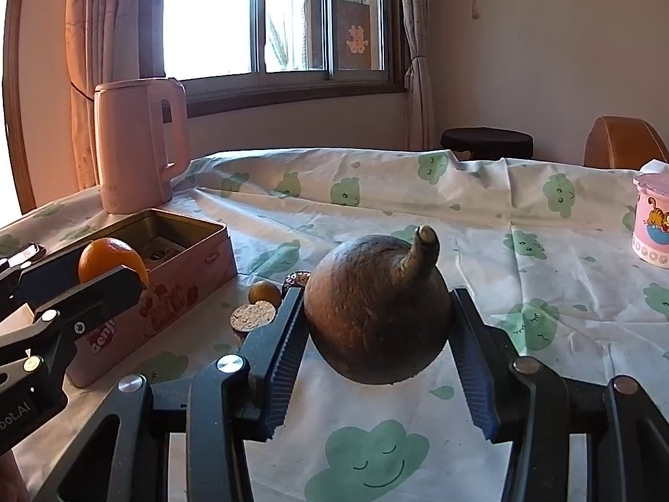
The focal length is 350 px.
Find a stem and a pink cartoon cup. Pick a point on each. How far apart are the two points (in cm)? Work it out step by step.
Stem: at (380, 315), depth ≈ 9.1 cm
Pink cartoon cup: at (668, 223), depth ≈ 26.5 cm
Gap in the image plane ≈ 29.9 cm
Depth gap = 26.5 − 9.1 = 17.4 cm
Straight-line distance = √(gap in the image plane² + depth gap²) = √(29.9² + 17.4²) = 34.6 cm
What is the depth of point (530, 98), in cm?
221.9
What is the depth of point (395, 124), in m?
2.391
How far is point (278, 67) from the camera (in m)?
1.659
